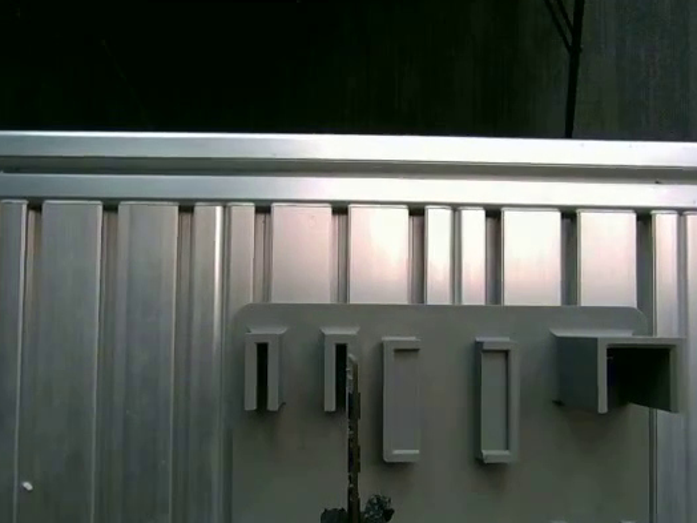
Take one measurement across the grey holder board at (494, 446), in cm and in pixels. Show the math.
Real size ~ 20.8 cm
Edge pixels: (233, 443), (648, 448)
Apparent size = sqrt((648 - 233)**2 + (448 - 443)**2) = 415 px
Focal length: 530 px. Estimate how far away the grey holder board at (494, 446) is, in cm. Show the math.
Distance = focal length * real size / apparent size = 530 * 20.8 / 415 = 26.6 cm
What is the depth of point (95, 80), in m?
1.089
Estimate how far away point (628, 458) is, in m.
0.262
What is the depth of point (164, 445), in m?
0.265
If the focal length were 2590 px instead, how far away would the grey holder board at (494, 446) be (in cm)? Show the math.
Distance = focal length * real size / apparent size = 2590 * 20.8 / 415 = 129.8 cm
